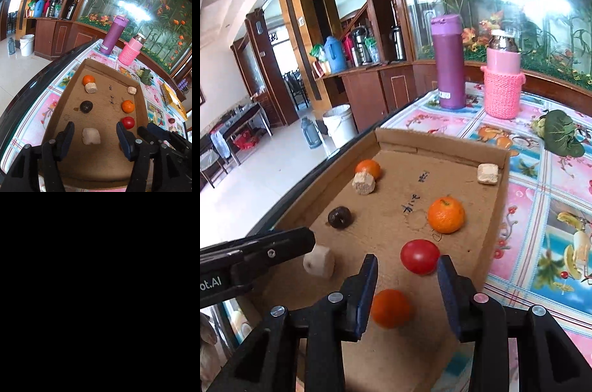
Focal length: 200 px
Prompt: Depth ordering question: the spot at (302, 99) in front of the tomato at (420, 257) relative to the camera? (Y/N)
Response: N

Prompt: How far does the pink knitted bottle at (503, 82) lie from the point of view of this shot, in cm?
Response: Around 28.4 cm.

Prompt: Estimate how far from the lens the purple flask at (448, 63) is. Measure in cm.
Response: Approximately 33.1 cm.

Prompt: Does the camera see the spot at (356, 246) at a greater distance than the spot at (420, 284)? (Y/N)
Response: Y

Prompt: In this picture, how far from the camera is the spot at (514, 146), in cm?
Response: About 27.2 cm.

Prompt: Depth check: is the spot at (498, 56) in front of the spot at (494, 280) from the camera's point of view? (Y/N)
Response: N

